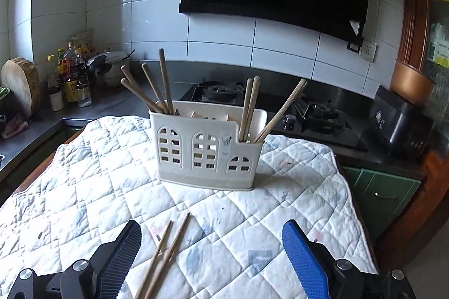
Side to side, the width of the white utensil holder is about 18.4 cm.
